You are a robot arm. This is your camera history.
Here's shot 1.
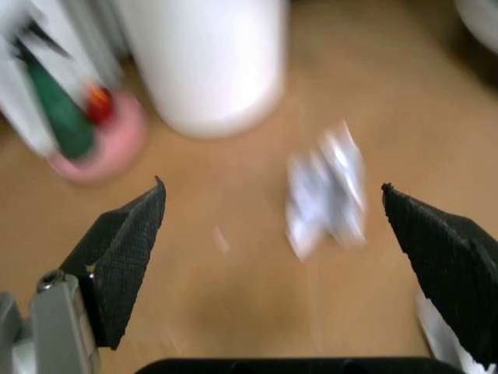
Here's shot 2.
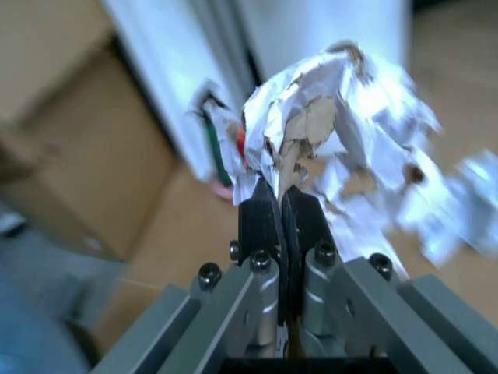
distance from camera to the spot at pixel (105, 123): 28.3in
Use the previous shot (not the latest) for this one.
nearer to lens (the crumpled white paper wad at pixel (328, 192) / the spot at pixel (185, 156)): the crumpled white paper wad at pixel (328, 192)
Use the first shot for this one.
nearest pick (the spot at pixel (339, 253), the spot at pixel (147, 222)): the spot at pixel (147, 222)
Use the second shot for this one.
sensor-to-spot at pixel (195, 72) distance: 27.4in
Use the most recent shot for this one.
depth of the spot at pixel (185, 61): 26.7in
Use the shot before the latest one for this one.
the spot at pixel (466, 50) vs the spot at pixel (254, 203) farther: the spot at pixel (466, 50)
